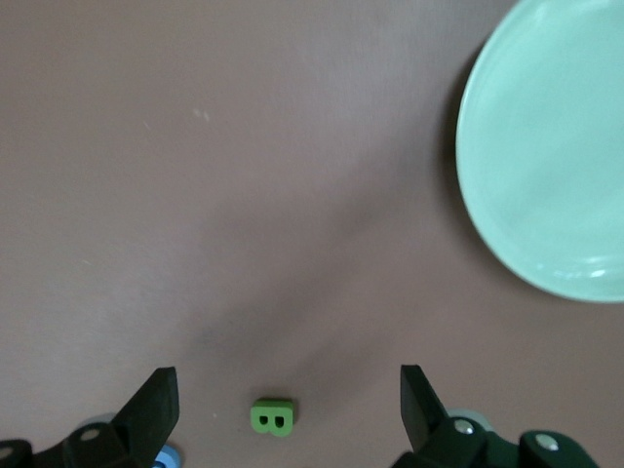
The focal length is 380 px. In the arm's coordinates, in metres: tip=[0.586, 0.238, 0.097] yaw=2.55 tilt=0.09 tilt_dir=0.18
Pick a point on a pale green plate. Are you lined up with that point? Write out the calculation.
Pale green plate: at (540, 127)
Going straight down, the gripper lands at: (306, 294)
Error right in the image ~ 0.149 m
Error up in the image ~ 0.111 m
Image right, in the arm's axes = (cos(yaw), sin(yaw)) = (cos(2.55), sin(2.55)) = (-0.830, 0.558)
Image up, in the arm's axes = (-sin(yaw), cos(yaw)) = (-0.558, -0.830)
Move = error right * image right + error up * image up = 0.149 * (-0.830, 0.558) + 0.111 * (-0.558, -0.830) = (-0.186, -0.009) m
New position = tip + move = (0.586, 0.238) + (-0.186, -0.009) = (0.400, 0.229) m
Length of the move = sqrt((-0.186)**2 + (-0.009)**2) = 0.186 m
Lined up (within 0.02 m)? 0.186 >= 0.02, so no
